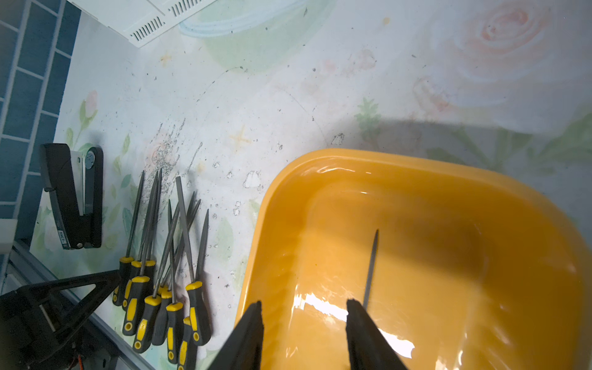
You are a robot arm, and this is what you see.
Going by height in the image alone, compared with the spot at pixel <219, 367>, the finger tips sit higher.
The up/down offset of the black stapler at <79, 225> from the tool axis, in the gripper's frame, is 0.09 meters down.
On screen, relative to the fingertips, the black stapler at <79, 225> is higher.
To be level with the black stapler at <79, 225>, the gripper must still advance 0.19 meters.
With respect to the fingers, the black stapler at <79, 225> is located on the left.
